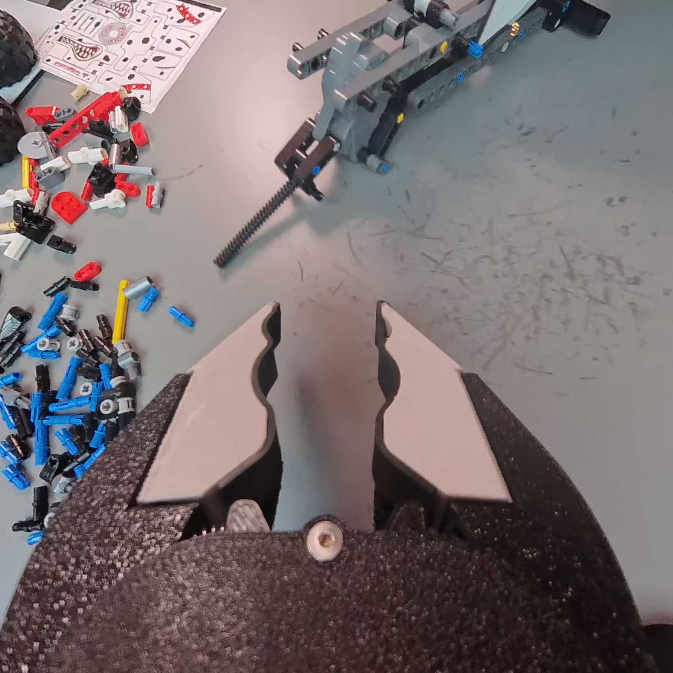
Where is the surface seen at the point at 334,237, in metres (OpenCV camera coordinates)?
(-0.001, -0.058, 0.185)

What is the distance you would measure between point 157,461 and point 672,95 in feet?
1.006

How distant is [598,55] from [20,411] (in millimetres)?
399

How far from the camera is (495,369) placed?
156mm

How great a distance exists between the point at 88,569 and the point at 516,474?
0.265ft

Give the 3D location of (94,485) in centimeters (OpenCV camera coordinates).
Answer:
(-4.9, 3.0, 6.3)

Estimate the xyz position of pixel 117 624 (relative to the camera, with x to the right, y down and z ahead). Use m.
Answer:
(-0.030, 0.039, 0.042)

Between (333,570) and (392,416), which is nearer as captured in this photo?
(333,570)

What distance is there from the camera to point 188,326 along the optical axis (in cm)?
18.0

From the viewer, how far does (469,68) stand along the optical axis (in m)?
0.187

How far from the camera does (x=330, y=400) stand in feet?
0.529

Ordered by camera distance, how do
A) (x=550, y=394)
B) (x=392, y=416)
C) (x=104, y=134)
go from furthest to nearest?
(x=104, y=134), (x=550, y=394), (x=392, y=416)

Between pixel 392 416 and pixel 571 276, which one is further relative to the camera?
pixel 571 276

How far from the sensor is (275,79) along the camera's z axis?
0.220 m

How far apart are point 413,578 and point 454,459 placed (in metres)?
0.028

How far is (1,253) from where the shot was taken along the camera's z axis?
0.208 metres

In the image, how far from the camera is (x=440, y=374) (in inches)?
3.68

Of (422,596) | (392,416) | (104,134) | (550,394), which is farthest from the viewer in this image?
(104,134)

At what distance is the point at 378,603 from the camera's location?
0.044 m

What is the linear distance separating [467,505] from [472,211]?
0.543 ft

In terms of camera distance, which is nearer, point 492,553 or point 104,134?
point 492,553

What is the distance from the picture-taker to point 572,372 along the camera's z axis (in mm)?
152

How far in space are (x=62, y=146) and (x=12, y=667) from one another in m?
0.302
